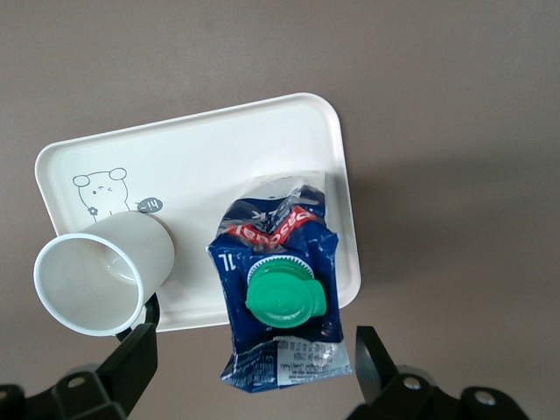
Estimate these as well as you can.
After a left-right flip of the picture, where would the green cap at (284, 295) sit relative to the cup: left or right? left
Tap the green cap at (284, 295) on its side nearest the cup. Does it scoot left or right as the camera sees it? right
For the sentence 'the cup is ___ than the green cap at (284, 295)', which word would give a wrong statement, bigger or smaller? smaller
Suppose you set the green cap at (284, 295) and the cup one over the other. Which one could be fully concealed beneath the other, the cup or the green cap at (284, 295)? the green cap
